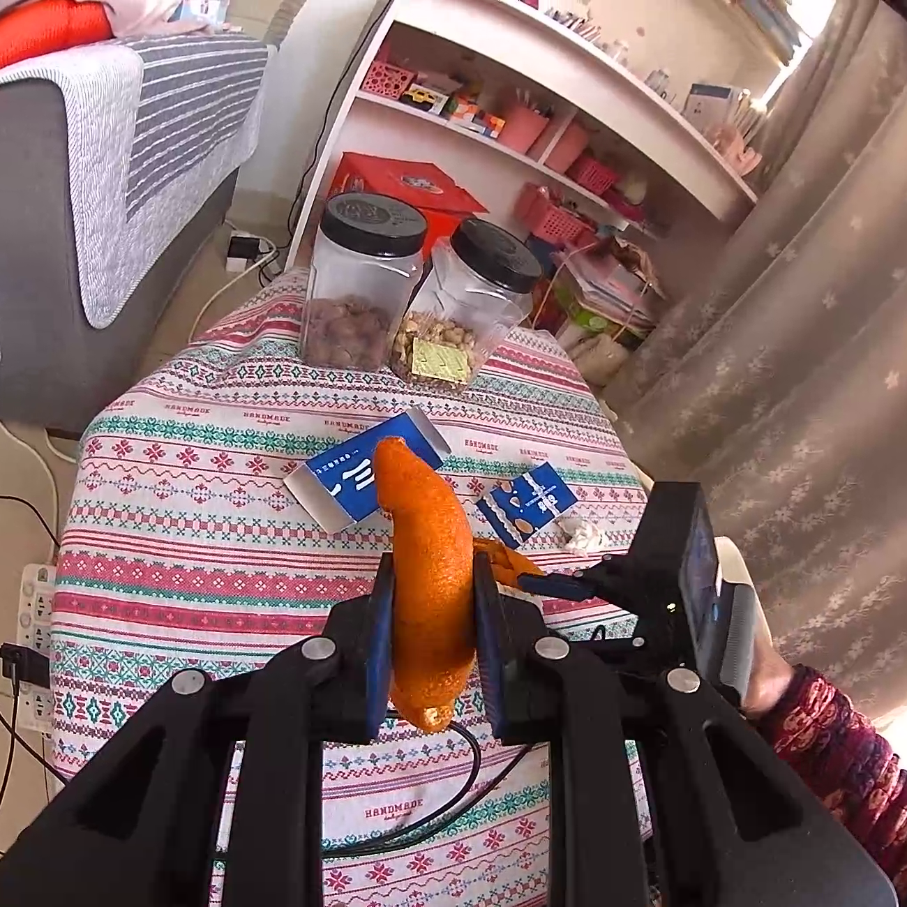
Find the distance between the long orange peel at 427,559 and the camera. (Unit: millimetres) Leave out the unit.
105
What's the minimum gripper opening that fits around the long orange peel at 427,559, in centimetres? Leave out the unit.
1.9
